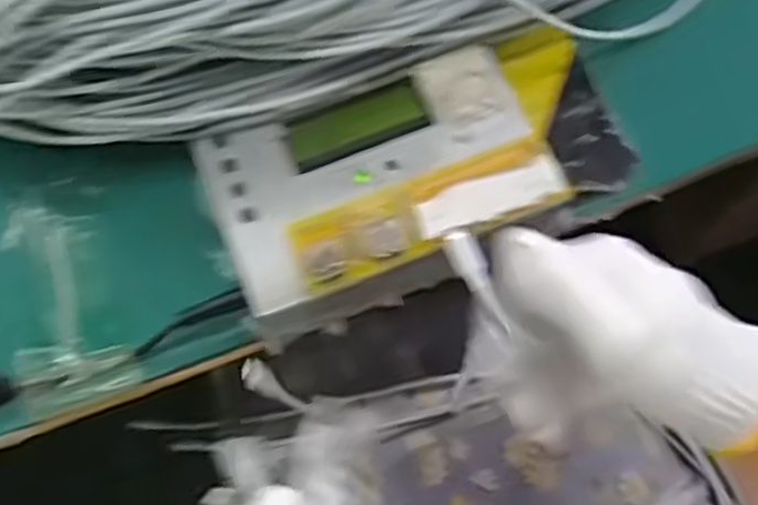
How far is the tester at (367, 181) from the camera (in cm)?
35.4
